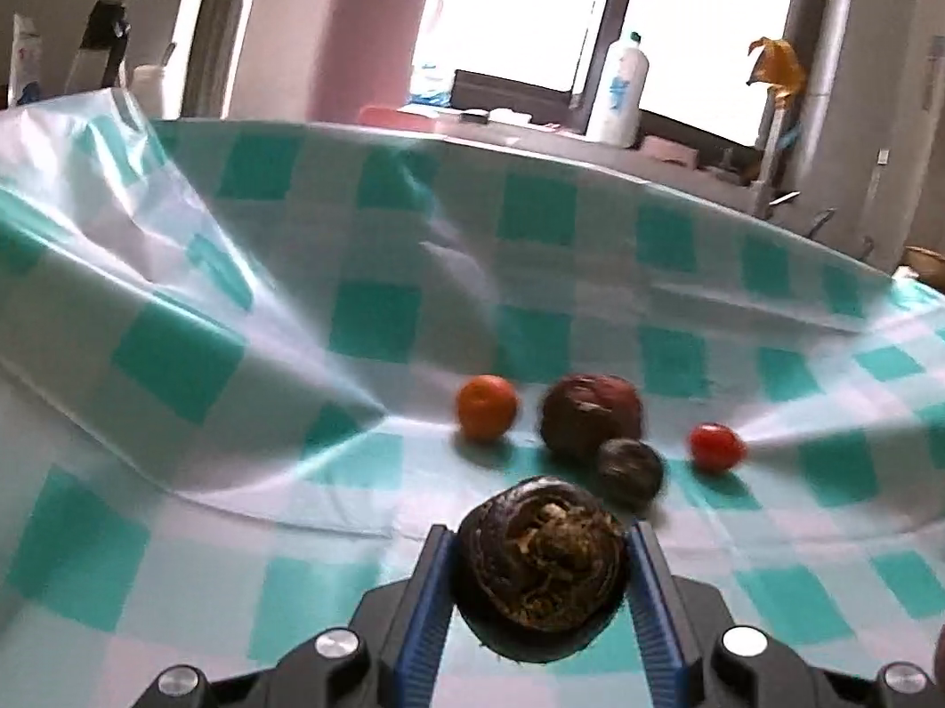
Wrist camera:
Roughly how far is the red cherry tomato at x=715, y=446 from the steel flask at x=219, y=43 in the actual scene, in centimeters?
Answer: 66.0 cm
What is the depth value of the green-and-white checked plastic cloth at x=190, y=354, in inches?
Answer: 8.7 in
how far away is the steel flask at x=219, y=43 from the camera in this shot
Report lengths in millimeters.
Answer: 437 mm
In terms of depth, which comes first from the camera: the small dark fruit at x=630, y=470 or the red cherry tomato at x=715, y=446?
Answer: The small dark fruit
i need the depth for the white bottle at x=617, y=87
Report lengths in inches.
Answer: 37.3 in
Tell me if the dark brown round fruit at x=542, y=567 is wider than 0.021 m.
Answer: Yes
